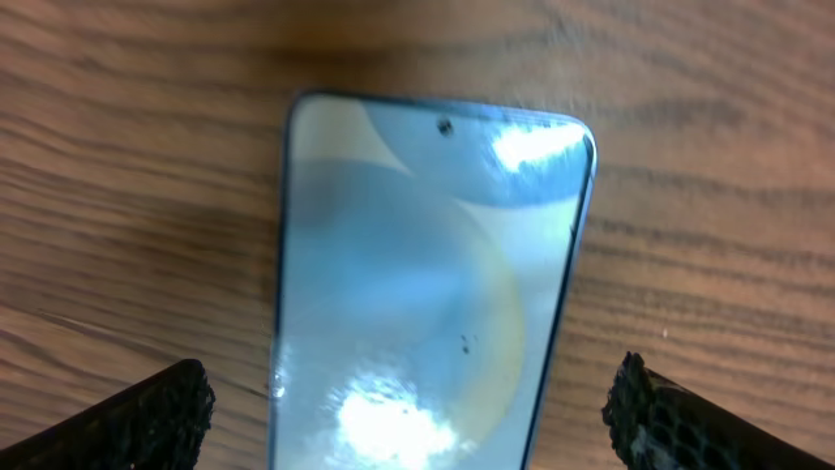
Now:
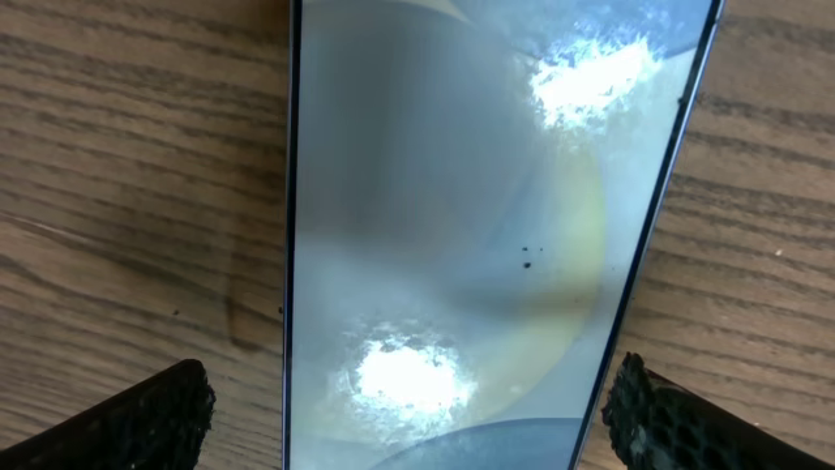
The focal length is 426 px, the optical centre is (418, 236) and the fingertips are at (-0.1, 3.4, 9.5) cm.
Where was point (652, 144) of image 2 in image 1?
[555, 262]
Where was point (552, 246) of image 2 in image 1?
[485, 336]
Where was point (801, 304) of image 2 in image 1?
[688, 373]
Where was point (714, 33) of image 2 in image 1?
[591, 184]
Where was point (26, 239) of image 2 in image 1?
[53, 330]
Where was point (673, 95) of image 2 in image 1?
[566, 228]
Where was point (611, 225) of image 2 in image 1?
[528, 320]
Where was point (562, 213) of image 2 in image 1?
[491, 310]
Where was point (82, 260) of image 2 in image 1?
[100, 347]
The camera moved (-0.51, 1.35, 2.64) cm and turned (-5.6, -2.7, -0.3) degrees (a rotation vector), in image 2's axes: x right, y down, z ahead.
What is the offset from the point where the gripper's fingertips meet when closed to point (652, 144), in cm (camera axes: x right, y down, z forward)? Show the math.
Match in image 1: (555, 262)
Lens distortion: small
With the camera's turn undone = (555, 262) rotated by (5.6, 2.7, 0.3) degrees = (577, 221)
Shift in y = 221 − 144 = 77 px
Pixels from centre = 221 − 236 = -15 px
Depth = (focal length × move down − pixels from centre × move ahead) ÷ shift = (426 × 1.35 − (-15) × 2.64) ÷ 77 = (575.1 − (-39.6)) ÷ 77 = 614.7 ÷ 77 = 8.0 cm
Right of the camera = (x − centre x) × depth ÷ focal length = (652 − 418) × 8.0 ÷ 426 = 4.4 cm
Down from the camera = (y − centre y) × depth ÷ focal length = (144 − 236) × 8.0 ÷ 426 = -1.7 cm
From the fingertips = (right, down, depth) − fingertips = (4.4, -1.7, 8.0) − (-0.1, 3.4, 9.5) = (4.5, -5.1, -1.5) cm
Between the fingers? no
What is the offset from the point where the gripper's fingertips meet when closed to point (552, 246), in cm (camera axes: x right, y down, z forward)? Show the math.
Match in image 1: (485, 336)
Lens distortion: small
With the camera's turn undone = (485, 336) rotated by (5.6, 2.7, 0.3) degrees = (504, 294)
Shift in x = 504 − 552 = -48 px
Pixels from centre = 504 − 418 = 86 px
Depth = (focal length × move right − pixels from centre × move ahead) ÷ shift = (426 × (-0.51) − 86 × 2.64) ÷ (-48) = (-217.26 − 227.04) ÷ (-48) = -444.3 ÷ (-48) = 9.3 cm
Right of the camera = (x − centre x) × depth ÷ focal length = (552 − 418) × 9.3 ÷ 426 = 2.9 cm
Down from the camera = (y − centre y) × depth ÷ focal length = (246 − 236) × 9.3 ÷ 426 = 0.2 cm
From the fingertips = (right, down, depth) − fingertips = (2.9, 0.2, 9.3) − (-0.1, 3.4, 9.5) = (3.0, -3.2, -0.2) cm
Between the fingers? no
